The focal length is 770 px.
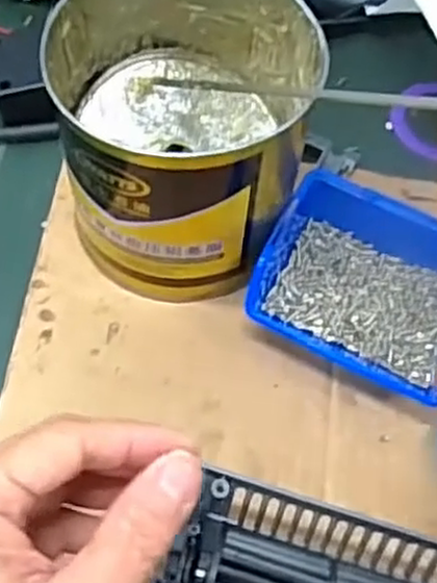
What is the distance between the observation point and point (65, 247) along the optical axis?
1.368ft

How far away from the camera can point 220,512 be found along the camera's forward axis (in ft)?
1.077

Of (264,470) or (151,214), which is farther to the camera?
(264,470)

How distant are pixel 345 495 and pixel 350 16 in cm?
30.3

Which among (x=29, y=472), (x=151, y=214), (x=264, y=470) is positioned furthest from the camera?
(x=264, y=470)

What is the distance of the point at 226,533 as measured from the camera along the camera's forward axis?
0.310 m

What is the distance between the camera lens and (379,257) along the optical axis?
0.413 metres

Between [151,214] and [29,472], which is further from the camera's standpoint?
[151,214]

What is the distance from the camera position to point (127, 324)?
398mm

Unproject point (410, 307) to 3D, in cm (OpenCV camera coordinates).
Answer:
(9.8, 0.8, 40.0)

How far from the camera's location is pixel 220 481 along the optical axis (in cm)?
31.5

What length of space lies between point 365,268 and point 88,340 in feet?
0.490

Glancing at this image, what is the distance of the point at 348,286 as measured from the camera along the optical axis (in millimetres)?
407

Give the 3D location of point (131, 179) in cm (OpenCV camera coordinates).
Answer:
(-3.7, -4.7, 32.1)

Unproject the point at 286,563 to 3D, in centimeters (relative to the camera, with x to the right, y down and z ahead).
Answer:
(2.6, 10.4, 30.2)

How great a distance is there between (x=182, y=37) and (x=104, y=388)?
18.5 centimetres

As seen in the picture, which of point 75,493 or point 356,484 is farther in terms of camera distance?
point 356,484

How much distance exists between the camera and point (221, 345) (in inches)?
15.62

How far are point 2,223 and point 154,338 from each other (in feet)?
0.366

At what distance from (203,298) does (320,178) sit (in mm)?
86

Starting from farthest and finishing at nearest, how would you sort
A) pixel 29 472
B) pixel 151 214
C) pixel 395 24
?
pixel 395 24
pixel 151 214
pixel 29 472

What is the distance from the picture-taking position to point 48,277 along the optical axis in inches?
16.08

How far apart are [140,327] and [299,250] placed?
92 millimetres
